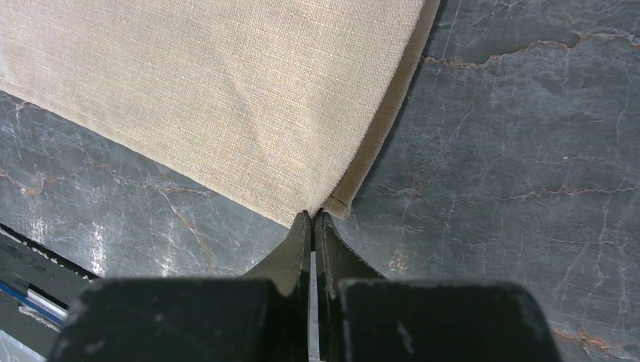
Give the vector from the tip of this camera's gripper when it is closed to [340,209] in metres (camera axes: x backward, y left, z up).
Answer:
(-0.016, -0.013, 0.003)

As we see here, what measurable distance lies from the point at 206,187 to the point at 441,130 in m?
0.132

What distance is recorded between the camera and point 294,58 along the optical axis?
14.9 cm

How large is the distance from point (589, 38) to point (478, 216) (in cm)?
7.9

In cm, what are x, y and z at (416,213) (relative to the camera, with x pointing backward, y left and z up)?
(-15.6, -4.7, -1.5)

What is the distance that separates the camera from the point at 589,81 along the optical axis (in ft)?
0.397

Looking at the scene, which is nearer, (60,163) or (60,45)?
(60,45)

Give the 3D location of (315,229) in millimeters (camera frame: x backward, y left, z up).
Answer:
(-122, 1, -18)

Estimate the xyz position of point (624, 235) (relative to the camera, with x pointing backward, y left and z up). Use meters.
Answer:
(-0.131, -0.124, -0.022)

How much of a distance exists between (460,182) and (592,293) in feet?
0.243

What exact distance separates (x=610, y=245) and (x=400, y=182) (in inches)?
3.47

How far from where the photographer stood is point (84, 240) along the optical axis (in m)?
0.241

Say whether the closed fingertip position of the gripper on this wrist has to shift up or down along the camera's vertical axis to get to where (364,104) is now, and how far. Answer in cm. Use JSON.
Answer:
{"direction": "up", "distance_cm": 5.1}

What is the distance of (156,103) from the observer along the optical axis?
0.183 metres

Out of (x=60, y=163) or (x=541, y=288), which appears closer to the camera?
(x=541, y=288)

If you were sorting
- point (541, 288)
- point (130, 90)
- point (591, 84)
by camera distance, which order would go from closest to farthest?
1. point (591, 84)
2. point (541, 288)
3. point (130, 90)

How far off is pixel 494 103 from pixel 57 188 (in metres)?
0.283

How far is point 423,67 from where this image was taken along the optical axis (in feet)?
0.452

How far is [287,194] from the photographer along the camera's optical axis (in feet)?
0.556

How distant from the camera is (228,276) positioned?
20.5cm

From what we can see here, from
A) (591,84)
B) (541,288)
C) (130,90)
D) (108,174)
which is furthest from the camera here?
(108,174)

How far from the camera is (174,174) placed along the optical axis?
0.196 meters

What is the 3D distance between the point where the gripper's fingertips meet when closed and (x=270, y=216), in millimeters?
39

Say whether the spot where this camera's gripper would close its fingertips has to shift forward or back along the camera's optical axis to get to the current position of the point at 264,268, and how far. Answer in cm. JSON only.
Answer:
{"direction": "back", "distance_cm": 6.6}

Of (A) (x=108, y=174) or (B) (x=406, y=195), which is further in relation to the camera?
(A) (x=108, y=174)

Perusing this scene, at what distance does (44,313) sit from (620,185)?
0.404m

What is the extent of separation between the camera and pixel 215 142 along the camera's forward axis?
0.176m
